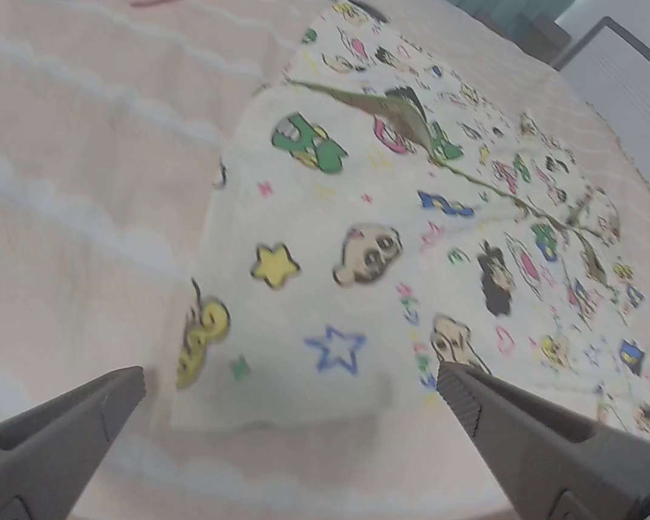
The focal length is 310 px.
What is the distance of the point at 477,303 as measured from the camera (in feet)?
0.67

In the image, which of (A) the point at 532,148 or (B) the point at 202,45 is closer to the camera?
(B) the point at 202,45

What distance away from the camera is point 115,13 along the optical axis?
158 mm

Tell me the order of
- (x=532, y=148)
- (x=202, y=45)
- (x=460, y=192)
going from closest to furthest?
1. (x=202, y=45)
2. (x=460, y=192)
3. (x=532, y=148)

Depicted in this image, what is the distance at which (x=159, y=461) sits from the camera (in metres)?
0.10

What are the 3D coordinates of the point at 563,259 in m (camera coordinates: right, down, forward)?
(0.278, 0.007, 0.321)

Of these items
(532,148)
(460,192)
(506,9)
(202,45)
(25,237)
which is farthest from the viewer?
(506,9)

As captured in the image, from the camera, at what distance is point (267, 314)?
131 millimetres

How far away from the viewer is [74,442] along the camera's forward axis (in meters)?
0.05

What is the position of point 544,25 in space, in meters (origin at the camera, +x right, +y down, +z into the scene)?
(1.184, -1.144, 1.162)

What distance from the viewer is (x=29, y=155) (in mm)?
102

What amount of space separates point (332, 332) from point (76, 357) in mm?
106

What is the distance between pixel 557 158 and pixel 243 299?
646 mm

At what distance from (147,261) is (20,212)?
0.06 metres

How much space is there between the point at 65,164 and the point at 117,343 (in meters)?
0.09

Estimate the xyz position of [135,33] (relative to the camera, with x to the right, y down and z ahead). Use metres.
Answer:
(-0.133, -0.159, 0.161)

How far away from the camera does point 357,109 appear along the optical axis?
21.4 cm

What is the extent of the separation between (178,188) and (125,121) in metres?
0.05

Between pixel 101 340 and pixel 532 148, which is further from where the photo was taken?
pixel 532 148

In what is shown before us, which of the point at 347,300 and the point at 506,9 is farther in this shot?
the point at 506,9

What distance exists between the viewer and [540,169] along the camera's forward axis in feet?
1.40

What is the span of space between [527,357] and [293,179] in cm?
20.9

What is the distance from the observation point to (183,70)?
0.17 metres
